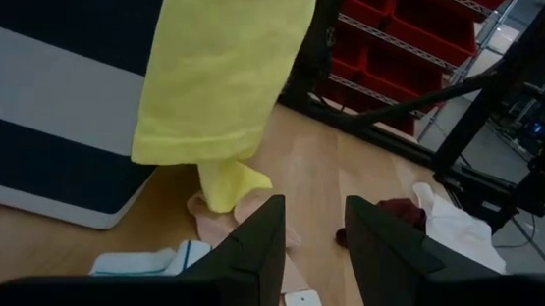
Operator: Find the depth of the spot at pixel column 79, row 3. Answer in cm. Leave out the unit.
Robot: 17.1
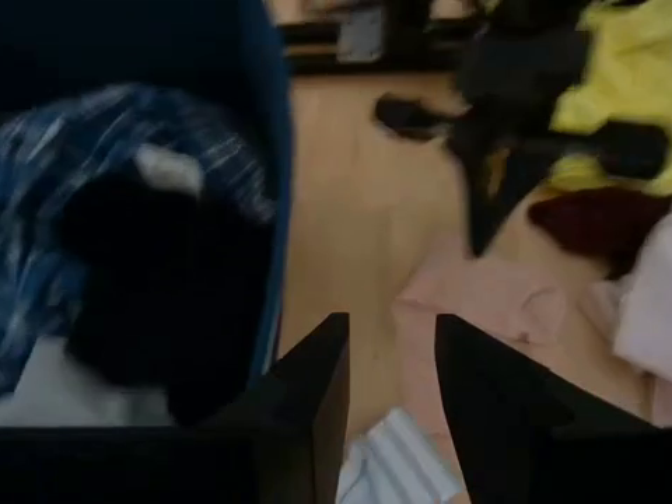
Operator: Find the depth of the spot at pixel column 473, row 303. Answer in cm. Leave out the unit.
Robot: 43.2
